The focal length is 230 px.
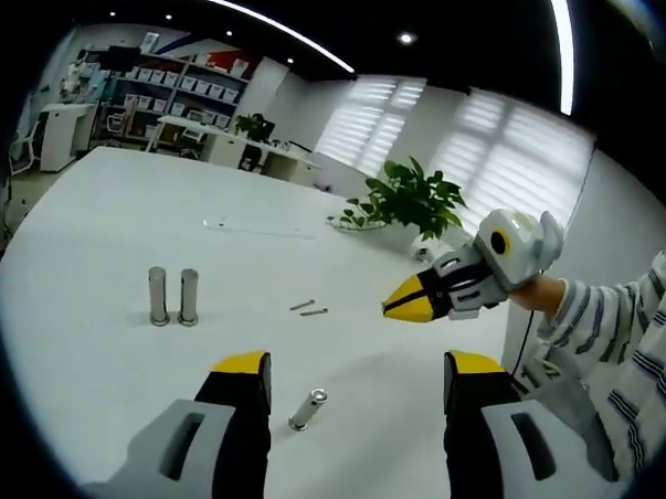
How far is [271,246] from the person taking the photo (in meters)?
0.479

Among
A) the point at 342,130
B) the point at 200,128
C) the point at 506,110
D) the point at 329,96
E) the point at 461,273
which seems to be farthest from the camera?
the point at 329,96

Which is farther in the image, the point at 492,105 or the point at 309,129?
the point at 309,129

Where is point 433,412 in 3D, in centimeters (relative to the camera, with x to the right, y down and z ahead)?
(13.0, 22.1, 23.9)

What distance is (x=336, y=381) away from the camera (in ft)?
0.808

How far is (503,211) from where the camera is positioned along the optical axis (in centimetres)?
17.3

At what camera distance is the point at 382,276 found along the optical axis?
599mm

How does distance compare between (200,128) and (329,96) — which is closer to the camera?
(200,128)

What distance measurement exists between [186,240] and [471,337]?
66.3 cm

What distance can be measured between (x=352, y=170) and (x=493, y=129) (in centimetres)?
209.2

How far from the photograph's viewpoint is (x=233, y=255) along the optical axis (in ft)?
1.272

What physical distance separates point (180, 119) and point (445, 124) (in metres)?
3.559

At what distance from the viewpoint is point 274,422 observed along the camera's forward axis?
169mm

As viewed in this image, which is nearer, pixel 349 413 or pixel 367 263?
pixel 349 413

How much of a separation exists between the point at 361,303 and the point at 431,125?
9.584ft

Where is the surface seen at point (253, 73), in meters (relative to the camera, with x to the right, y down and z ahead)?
(-1.777, -3.701, 3.717)

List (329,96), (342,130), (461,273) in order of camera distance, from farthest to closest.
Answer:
(329,96), (342,130), (461,273)

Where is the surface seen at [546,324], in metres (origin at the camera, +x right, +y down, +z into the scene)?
(0.271, 0.096, 0.196)

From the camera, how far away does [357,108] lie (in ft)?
11.511

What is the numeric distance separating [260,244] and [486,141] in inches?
105.17

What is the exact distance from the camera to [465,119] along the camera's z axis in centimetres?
216.6

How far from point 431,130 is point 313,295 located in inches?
115.04

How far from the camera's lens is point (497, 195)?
1.932 m
